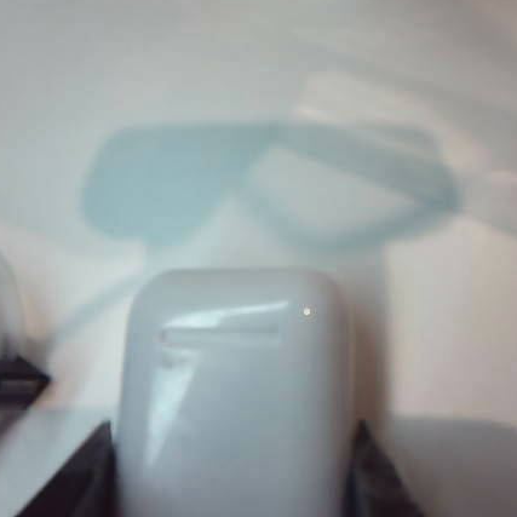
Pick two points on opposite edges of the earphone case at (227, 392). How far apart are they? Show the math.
Actual span ≈ 4.1 cm
Edges: (121, 392), (352, 392)
Apparent span = 352 - 121 = 231 px
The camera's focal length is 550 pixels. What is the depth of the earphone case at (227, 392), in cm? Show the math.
Distance = focal length * actual span / apparent span = 550 * 4.1 / 231 = 9.8 cm
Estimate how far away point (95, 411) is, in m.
0.120
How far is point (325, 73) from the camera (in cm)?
13.3
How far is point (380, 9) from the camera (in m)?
0.136
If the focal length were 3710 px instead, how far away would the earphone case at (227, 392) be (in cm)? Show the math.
Distance = focal length * actual span / apparent span = 3710 * 4.1 / 231 = 65.8 cm
